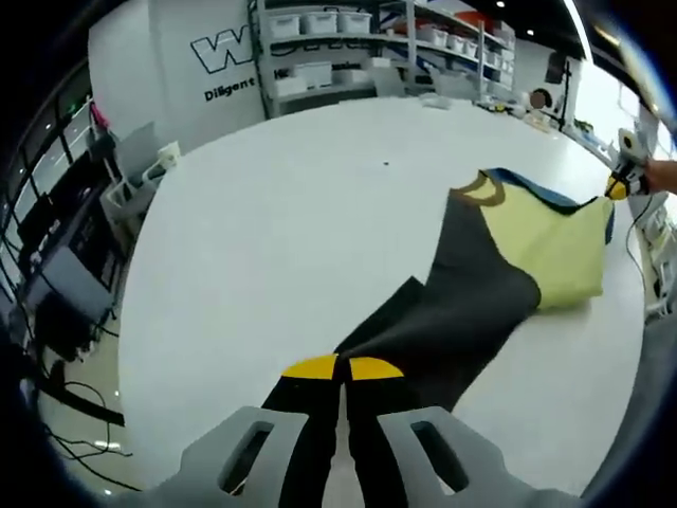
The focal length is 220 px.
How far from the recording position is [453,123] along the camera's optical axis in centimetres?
57.8

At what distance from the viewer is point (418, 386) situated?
0.447ft

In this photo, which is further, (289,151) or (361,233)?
(289,151)

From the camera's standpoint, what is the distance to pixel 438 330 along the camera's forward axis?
0.516 feet

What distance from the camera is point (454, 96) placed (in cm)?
106.2

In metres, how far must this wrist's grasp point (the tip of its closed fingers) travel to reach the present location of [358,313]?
0.07

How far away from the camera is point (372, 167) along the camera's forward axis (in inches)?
14.24

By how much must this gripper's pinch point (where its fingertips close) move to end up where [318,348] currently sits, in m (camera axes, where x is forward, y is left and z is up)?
(0.047, 0.017, -0.028)

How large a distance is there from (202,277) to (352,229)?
0.19 meters

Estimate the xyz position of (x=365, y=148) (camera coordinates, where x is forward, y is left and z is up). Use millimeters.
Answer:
(422, -46, 212)

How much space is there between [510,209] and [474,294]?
192mm

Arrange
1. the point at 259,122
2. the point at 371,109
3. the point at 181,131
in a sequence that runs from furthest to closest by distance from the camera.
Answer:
1. the point at 259,122
2. the point at 181,131
3. the point at 371,109

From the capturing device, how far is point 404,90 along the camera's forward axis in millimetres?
1737

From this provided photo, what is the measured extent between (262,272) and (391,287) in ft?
0.44

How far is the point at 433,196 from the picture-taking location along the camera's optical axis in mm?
298

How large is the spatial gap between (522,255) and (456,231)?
0.09m

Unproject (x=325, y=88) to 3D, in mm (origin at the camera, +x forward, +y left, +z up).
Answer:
(1580, 154, 1441)

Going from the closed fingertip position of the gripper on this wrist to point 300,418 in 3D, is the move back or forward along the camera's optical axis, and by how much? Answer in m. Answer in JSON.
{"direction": "back", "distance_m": 0.069}

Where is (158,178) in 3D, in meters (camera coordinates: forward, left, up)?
(1.237, 1.442, 0.583)

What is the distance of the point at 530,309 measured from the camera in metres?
0.16

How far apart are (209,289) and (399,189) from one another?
28.2 centimetres

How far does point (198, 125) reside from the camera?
164.3cm

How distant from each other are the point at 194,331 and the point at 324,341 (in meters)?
0.14

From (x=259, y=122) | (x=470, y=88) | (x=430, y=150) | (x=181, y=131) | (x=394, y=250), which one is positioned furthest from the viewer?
(x=259, y=122)

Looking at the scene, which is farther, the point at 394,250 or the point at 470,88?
the point at 470,88

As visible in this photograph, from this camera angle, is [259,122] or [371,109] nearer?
[371,109]

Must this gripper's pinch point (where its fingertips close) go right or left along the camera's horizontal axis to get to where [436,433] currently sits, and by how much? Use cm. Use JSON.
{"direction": "right", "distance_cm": 3.0}
